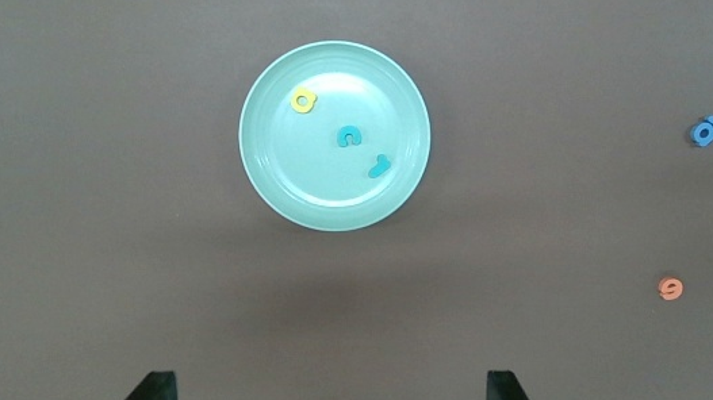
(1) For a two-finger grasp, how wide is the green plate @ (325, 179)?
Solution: Around 195 millimeters, I'd say.
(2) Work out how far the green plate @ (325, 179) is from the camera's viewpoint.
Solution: About 564 millimeters from the camera.
